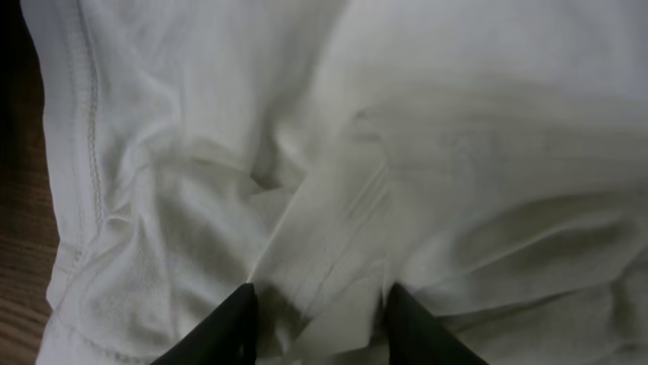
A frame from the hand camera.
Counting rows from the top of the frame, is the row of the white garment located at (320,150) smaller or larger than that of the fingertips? Smaller.
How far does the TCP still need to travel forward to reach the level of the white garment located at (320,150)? 1.0 inches.
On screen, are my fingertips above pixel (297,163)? No.
